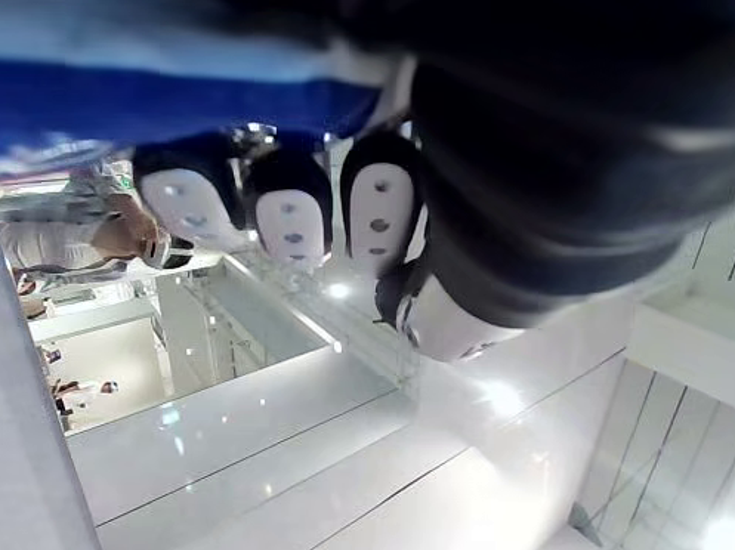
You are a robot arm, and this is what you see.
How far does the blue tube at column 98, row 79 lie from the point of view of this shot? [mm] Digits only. 60
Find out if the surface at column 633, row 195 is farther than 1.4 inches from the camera Yes
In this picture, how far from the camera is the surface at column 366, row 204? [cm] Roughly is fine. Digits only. 10
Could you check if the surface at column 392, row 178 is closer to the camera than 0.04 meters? No
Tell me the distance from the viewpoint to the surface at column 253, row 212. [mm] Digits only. 103
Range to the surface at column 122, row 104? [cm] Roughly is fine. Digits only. 6
